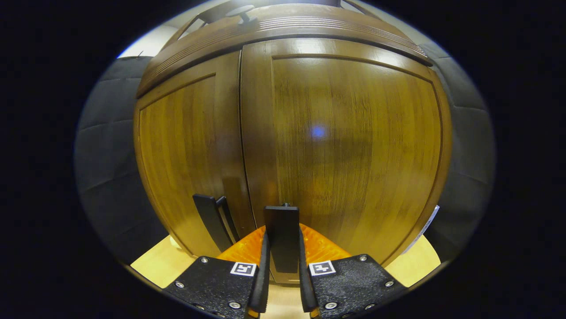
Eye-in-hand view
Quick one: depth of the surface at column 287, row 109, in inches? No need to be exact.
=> 6 inches
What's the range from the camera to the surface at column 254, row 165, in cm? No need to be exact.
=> 18 centimetres
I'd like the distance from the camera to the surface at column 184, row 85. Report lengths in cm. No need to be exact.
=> 16 centimetres
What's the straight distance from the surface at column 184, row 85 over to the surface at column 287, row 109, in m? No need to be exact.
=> 0.18 metres
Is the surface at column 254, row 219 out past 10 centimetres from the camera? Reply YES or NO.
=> YES
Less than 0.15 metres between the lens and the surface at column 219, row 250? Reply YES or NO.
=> NO
